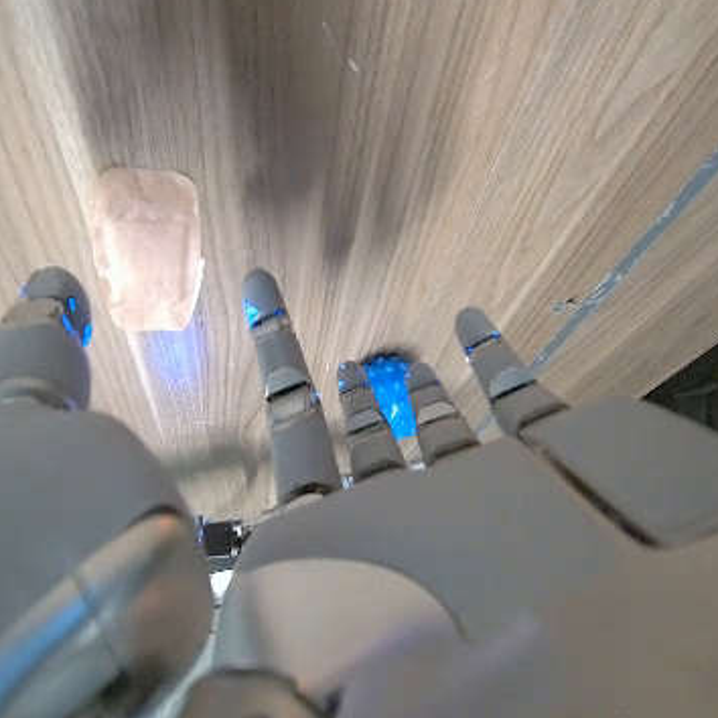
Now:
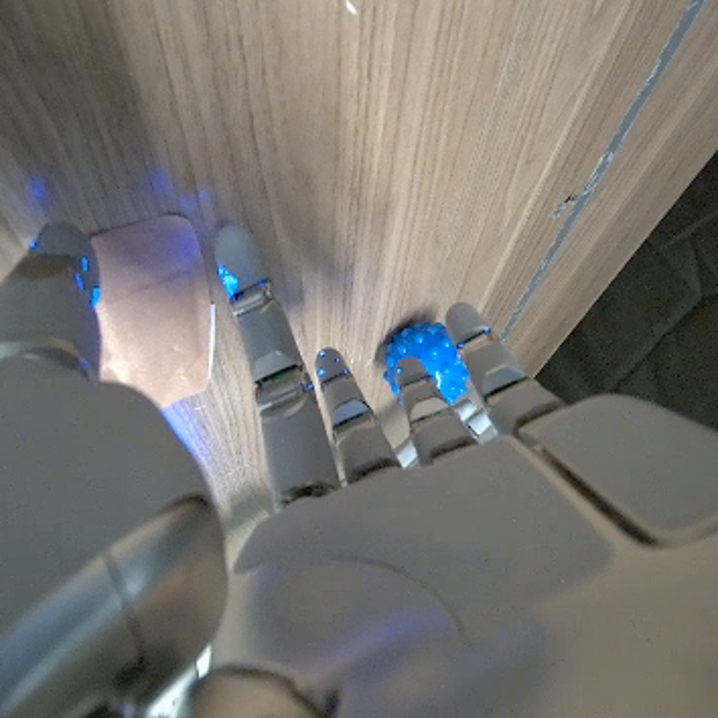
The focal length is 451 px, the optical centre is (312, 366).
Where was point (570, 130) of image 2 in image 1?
[571, 236]
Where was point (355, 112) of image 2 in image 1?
[350, 147]
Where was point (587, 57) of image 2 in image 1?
[588, 176]
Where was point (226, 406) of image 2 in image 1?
[201, 355]
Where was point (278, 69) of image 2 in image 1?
[286, 93]
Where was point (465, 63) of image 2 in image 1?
[459, 141]
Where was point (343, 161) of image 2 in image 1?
[336, 183]
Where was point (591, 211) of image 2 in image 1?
[598, 323]
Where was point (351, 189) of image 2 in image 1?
[341, 209]
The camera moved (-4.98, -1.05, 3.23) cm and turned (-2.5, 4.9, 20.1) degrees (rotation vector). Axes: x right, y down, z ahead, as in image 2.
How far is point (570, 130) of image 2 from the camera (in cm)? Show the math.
In image 1: (571, 236)
Lens distortion: small, but non-square pixels can throw off triangulation
Depth: about 27.0 cm
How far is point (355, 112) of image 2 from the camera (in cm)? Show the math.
In image 1: (350, 147)
Lens distortion: small, but non-square pixels can throw off triangulation
Depth: about 16.8 cm
